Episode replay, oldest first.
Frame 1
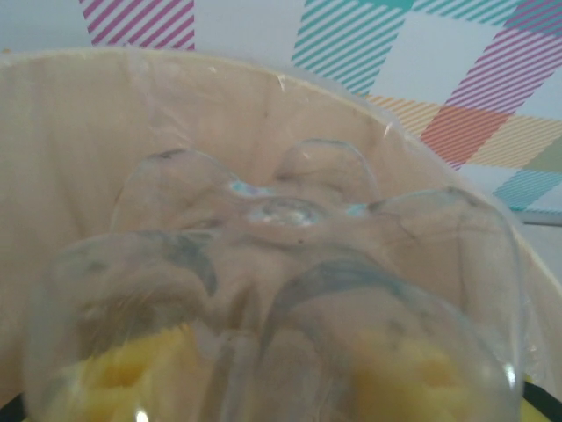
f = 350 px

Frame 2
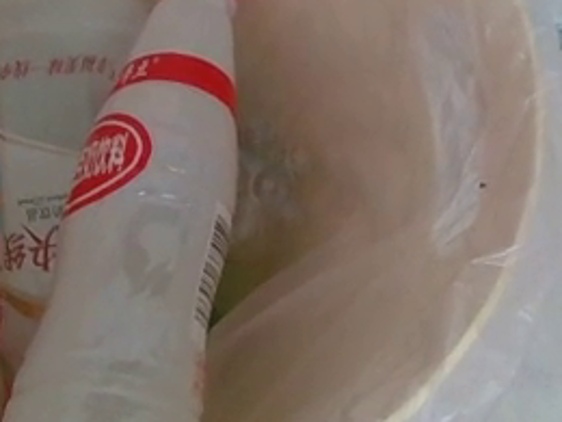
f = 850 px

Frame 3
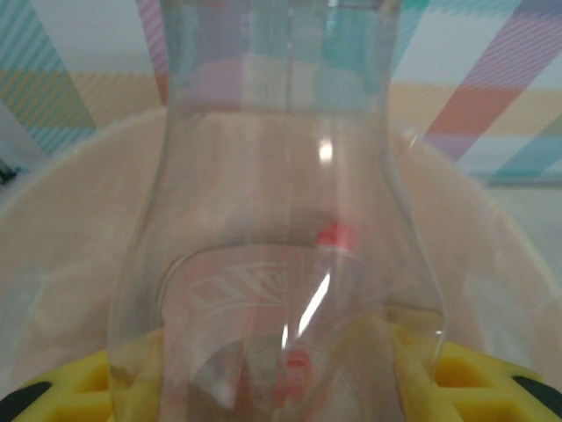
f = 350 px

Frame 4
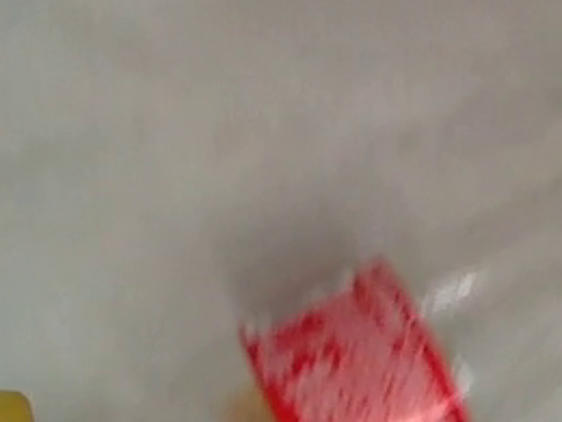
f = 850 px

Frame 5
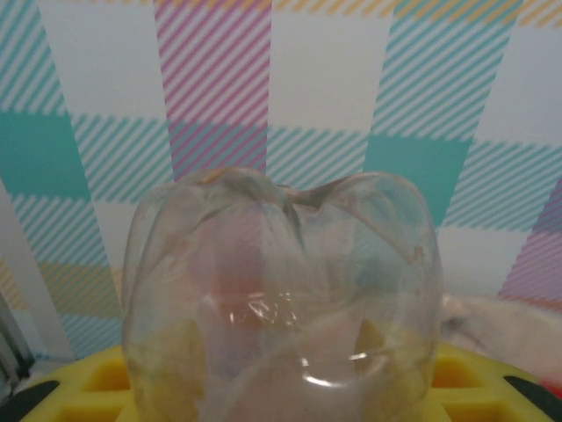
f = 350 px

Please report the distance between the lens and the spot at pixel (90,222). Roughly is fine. Around 14 in.
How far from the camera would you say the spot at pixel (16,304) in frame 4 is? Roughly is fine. Around 11 in.
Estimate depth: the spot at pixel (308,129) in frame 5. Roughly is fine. Around 12 in.
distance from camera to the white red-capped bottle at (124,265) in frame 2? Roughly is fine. Around 10 in.
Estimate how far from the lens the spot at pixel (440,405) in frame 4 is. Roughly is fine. Around 9 in.
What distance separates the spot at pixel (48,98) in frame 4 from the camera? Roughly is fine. Around 11 in.
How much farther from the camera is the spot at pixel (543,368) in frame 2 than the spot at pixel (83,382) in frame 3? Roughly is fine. 19 in.
